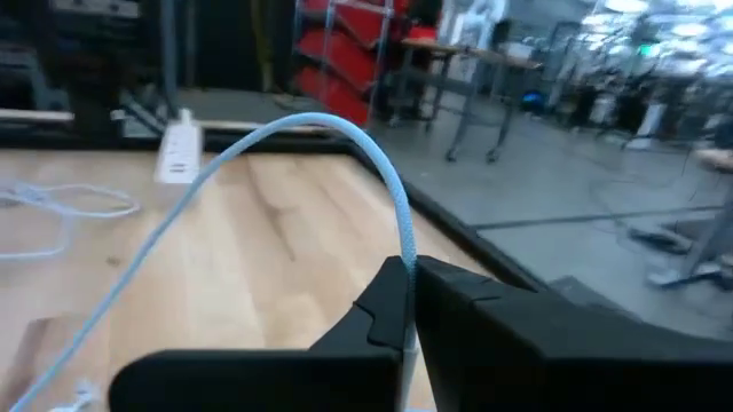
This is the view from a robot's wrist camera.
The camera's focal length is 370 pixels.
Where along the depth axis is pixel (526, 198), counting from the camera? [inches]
106.7 in.
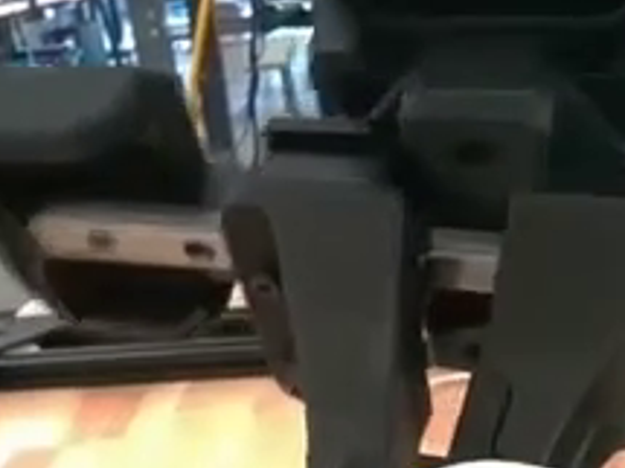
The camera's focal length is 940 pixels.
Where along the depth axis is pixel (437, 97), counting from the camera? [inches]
6.0 in.
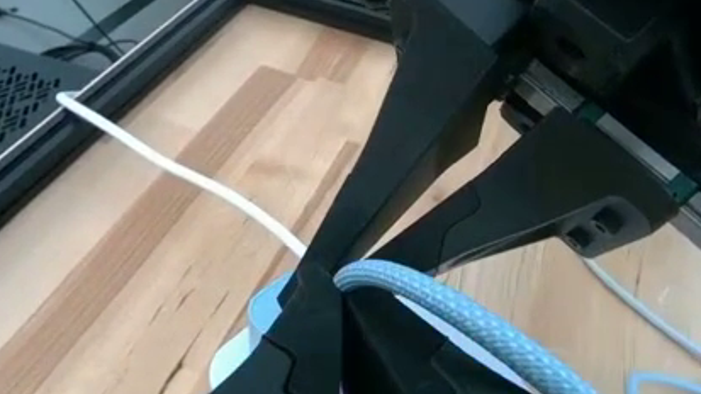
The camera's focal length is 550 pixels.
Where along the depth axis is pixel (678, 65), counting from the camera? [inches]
4.8 in.
